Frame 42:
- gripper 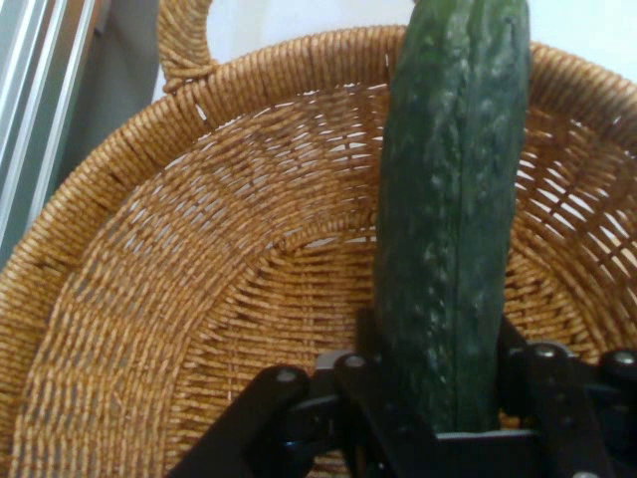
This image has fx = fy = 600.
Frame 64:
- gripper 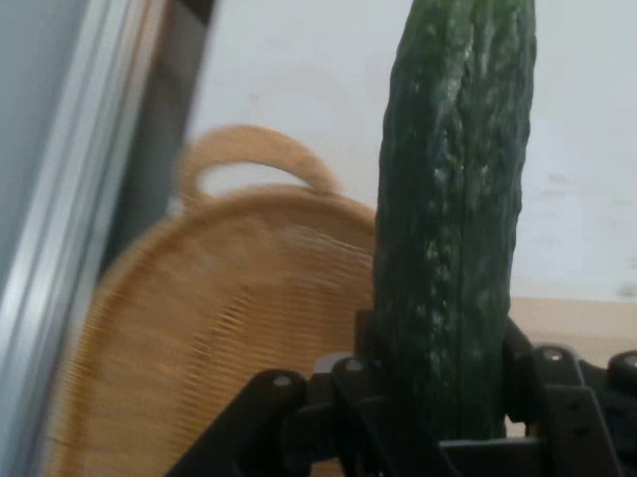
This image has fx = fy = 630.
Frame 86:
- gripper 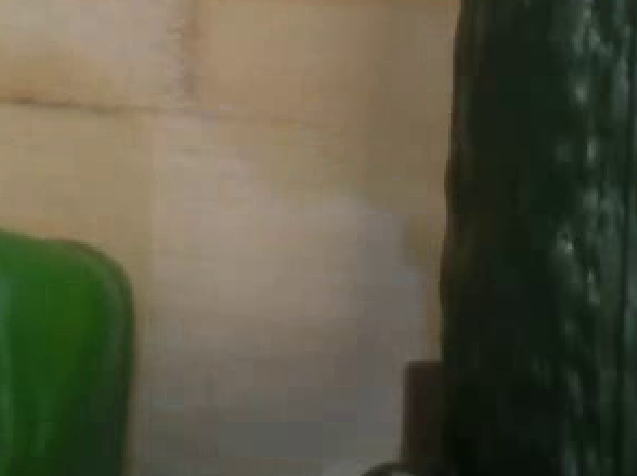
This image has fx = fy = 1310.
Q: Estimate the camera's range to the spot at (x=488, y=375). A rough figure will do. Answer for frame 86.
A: From where the picture was taken, the spot at (x=488, y=375) is about 15 centimeters away.
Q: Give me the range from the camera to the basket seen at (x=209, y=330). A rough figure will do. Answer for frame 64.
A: The basket seen at (x=209, y=330) lies at roughly 45 centimeters from the camera.
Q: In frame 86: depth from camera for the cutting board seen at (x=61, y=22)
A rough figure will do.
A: The cutting board seen at (x=61, y=22) appears at a camera distance of 27 centimeters.
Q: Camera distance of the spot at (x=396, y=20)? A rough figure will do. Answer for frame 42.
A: The distance from the camera to the spot at (x=396, y=20) is 29 centimeters.
